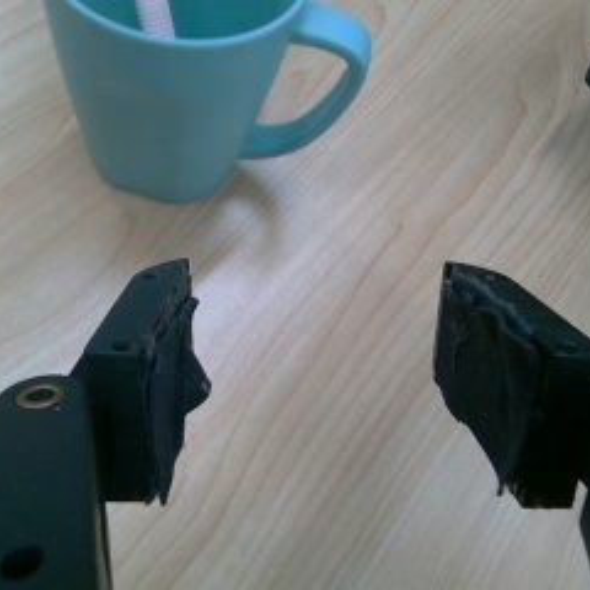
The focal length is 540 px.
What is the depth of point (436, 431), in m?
0.23
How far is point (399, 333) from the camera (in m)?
0.24
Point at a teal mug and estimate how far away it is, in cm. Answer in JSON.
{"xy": [165, 92], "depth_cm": 17.5}
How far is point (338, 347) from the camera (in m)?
0.23
